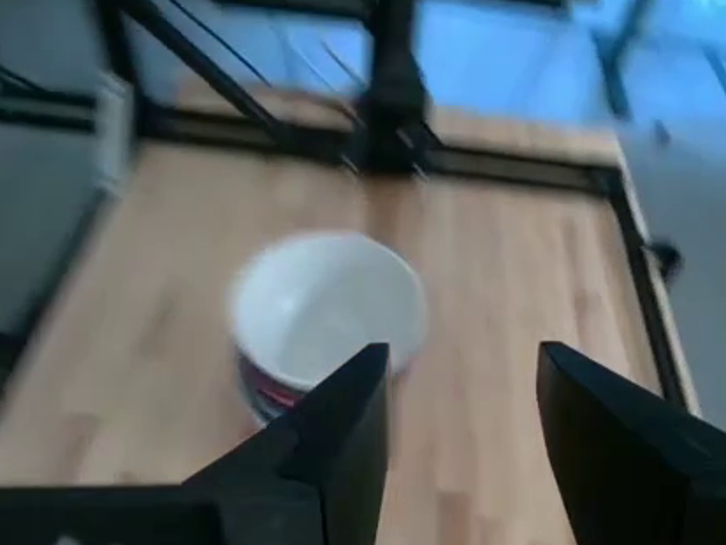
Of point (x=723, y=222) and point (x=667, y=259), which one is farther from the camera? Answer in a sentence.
Of point (x=667, y=259) and point (x=723, y=222), the one sitting further away is point (x=723, y=222).
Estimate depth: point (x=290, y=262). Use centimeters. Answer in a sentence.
Measured from the camera, point (x=290, y=262) is 49.5 cm away.
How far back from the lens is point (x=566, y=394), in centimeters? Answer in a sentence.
Seen from the camera, point (x=566, y=394) lies at a depth of 8.6 cm.
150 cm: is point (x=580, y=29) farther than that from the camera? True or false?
true
